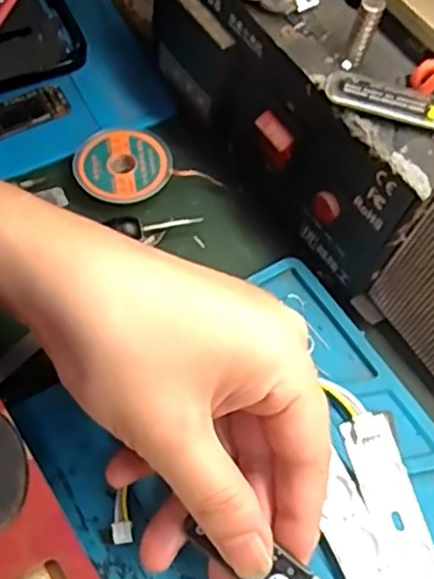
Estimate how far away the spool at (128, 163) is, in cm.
32.4
